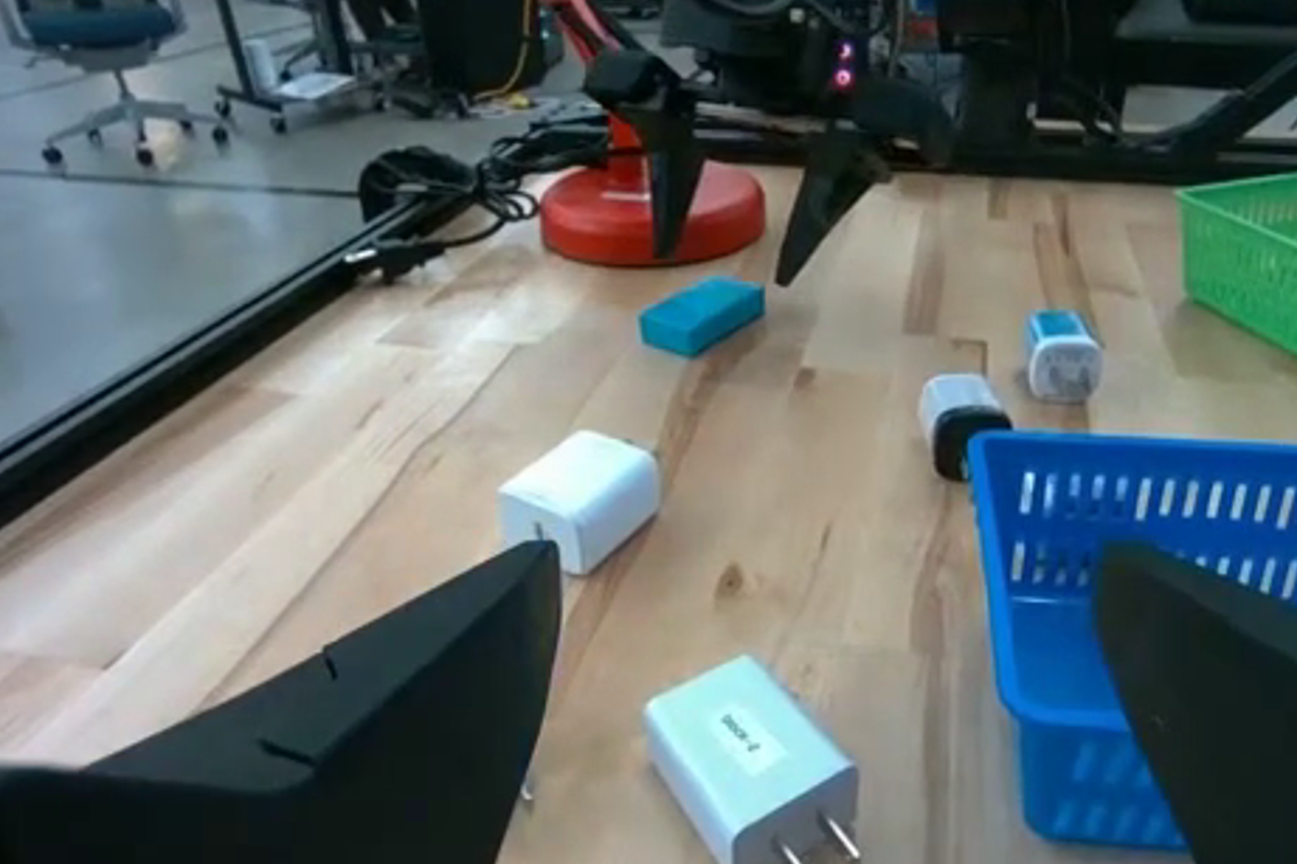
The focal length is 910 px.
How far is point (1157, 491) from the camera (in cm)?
27.7
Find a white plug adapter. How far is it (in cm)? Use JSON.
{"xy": [749, 764], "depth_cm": 21.7}
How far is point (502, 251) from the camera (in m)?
0.57
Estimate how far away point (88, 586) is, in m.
0.31
